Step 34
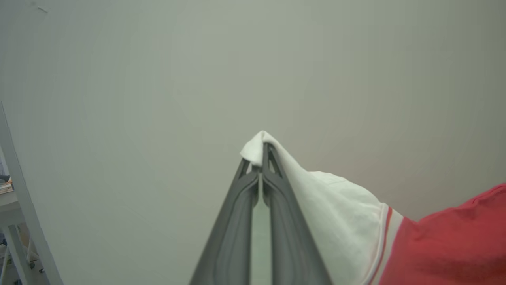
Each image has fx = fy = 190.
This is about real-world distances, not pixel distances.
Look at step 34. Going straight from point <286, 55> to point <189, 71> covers 178 mm.
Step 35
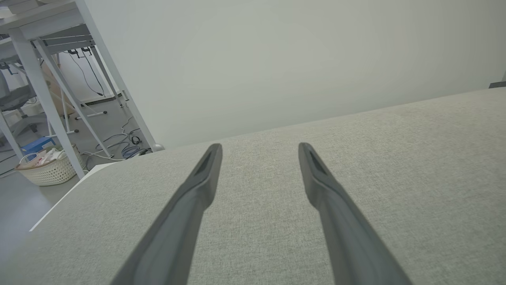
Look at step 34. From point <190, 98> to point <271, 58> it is 160 mm.
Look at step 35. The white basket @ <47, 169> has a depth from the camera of 1030 mm.
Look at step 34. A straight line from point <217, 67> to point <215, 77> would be 19 mm long.
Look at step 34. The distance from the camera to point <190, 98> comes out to 353 mm.
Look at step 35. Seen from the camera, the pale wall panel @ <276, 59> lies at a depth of 548 mm.
